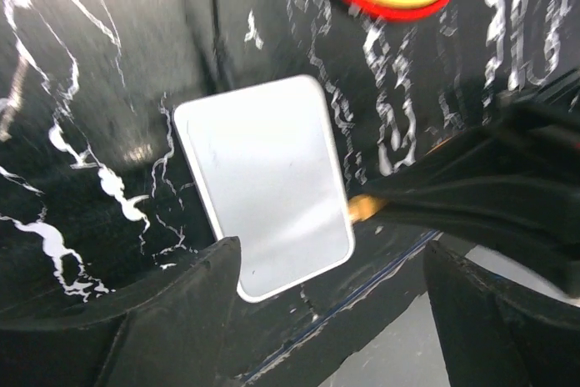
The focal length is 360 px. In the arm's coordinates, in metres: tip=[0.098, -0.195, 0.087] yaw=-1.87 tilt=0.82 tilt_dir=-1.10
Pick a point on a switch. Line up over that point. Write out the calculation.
Switch: at (264, 179)
Going straight down, the gripper lands at: (269, 210)
Error right in the picture ≈ -0.001 m
Error up in the picture ≈ 0.016 m
Picture right, in the arm's axes = (cos(yaw), sin(yaw)) = (cos(-1.87), sin(-1.87)) = (-0.295, -0.956)
Picture up, in the arm's axes = (-sin(yaw), cos(yaw)) = (0.956, -0.295)
Move = error right · picture right + error up · picture up = -0.001 · (-0.295, -0.956) + 0.016 · (0.956, -0.295) = (0.016, -0.004) m
Target = tip + move = (0.098, -0.195) + (0.016, -0.004) = (0.114, -0.199) m
Distance to move = √(0.016² + (-0.004)²) = 0.016 m
Lined up already (within 0.02 m)? 0.016 < 0.02, so yes
